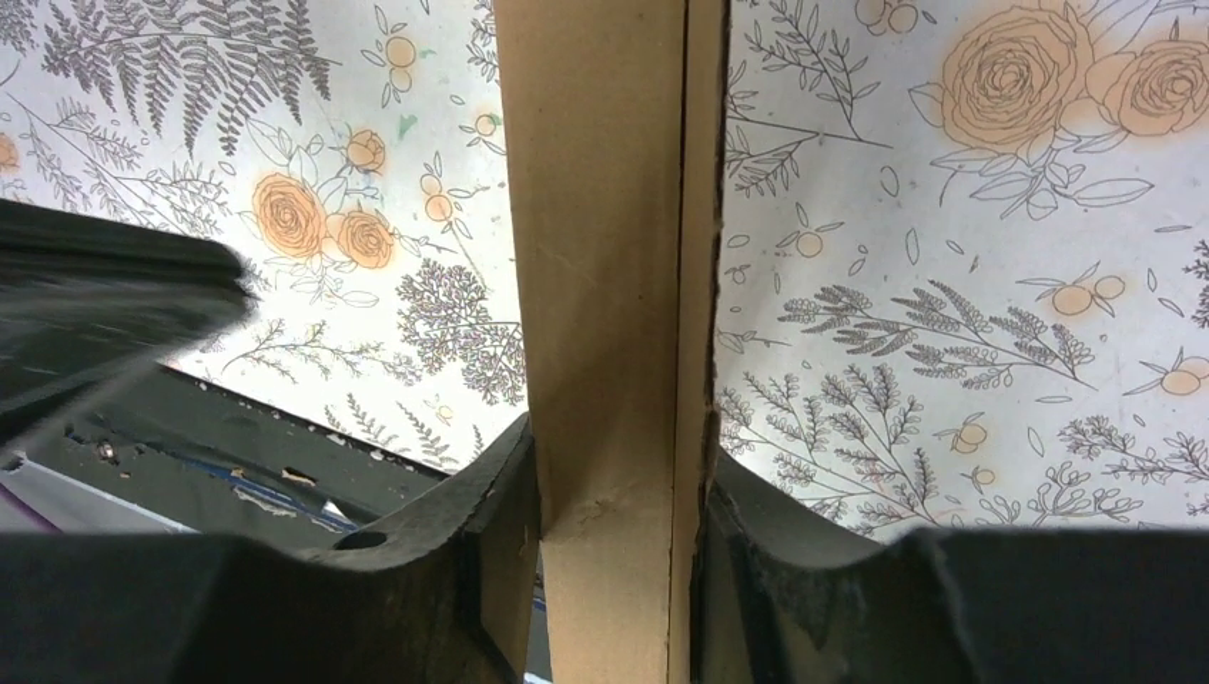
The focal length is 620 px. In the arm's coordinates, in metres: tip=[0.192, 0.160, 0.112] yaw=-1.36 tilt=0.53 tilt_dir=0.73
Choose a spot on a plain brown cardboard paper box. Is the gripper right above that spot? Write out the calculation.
Plain brown cardboard paper box: at (610, 63)
Where the gripper would land: (607, 424)
Offset right in the picture ≈ 0.010 m
Offset up in the picture ≈ 0.079 m
Picture right, in the arm's axes = (cos(yaw), sin(yaw)) = (cos(-1.36), sin(-1.36)) = (0.209, -0.978)
Picture up, in the arm's axes = (-sin(yaw), cos(yaw)) = (0.978, 0.209)
Move = offset right × picture right + offset up × picture up = 0.010 × (0.209, -0.978) + 0.079 × (0.978, 0.209) = (0.079, 0.007) m
Target = tip + move = (0.192, 0.160) + (0.079, 0.007) = (0.271, 0.167) m
Length of the move = √(0.079² + 0.007²) = 0.079 m
Lined up (within 0.02 m)? 0.079 ≥ 0.02, so no
